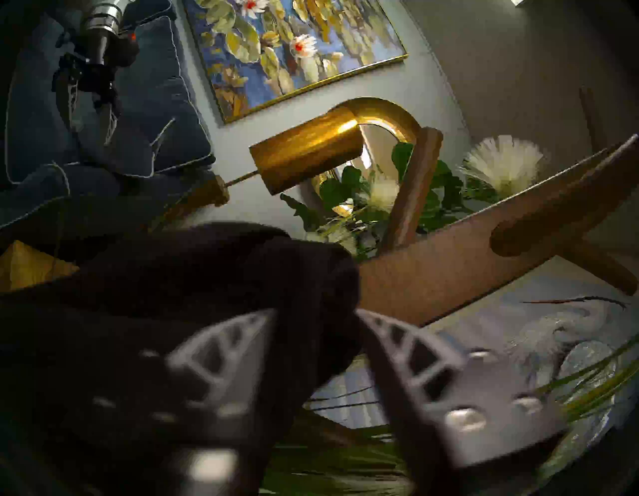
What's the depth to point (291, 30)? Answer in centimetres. 132 centimetres.
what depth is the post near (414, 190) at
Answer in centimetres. 21 centimetres.
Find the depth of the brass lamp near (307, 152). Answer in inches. 35 inches.
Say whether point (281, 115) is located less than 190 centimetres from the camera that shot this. Yes.
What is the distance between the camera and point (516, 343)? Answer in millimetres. 587 millimetres.
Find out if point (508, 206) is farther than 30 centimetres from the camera No.
